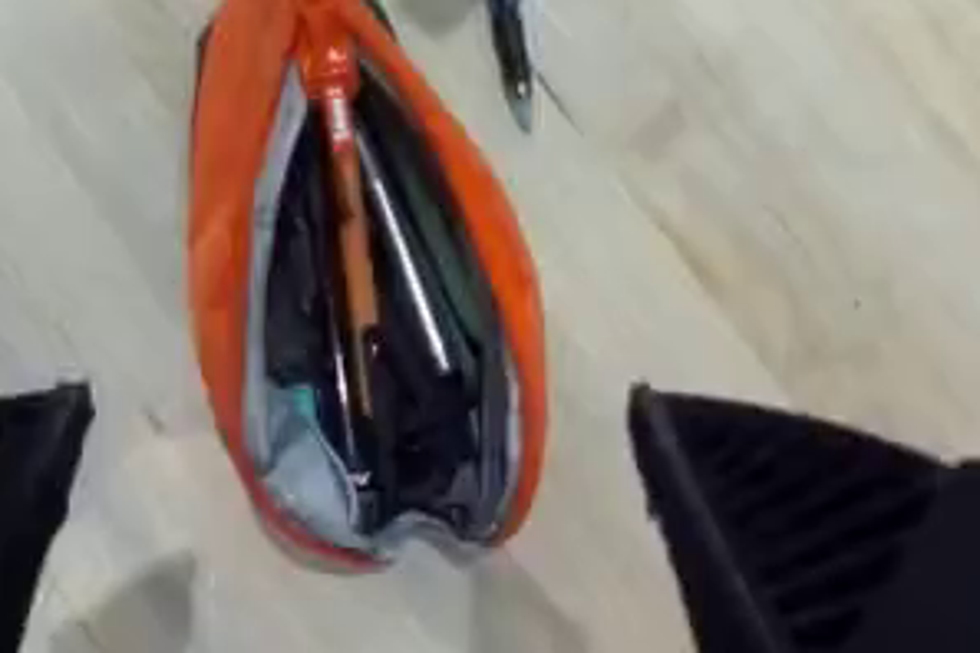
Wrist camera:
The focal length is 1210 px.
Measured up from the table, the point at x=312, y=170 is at 0.066 m.
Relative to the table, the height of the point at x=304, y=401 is 0.037 m.
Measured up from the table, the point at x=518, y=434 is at 0.088 m.
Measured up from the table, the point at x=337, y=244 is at 0.043 m.
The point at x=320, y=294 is 0.038 m above the table.
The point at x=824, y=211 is 0.000 m above the table.
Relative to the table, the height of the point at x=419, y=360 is 0.037 m.
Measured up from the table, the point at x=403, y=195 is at 0.052 m.
